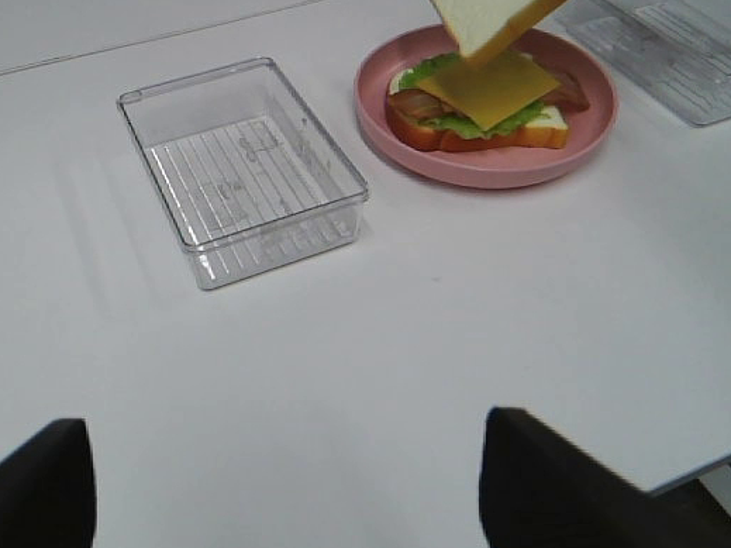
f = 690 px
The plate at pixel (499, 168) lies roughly 44 centimeters from the fingertips.
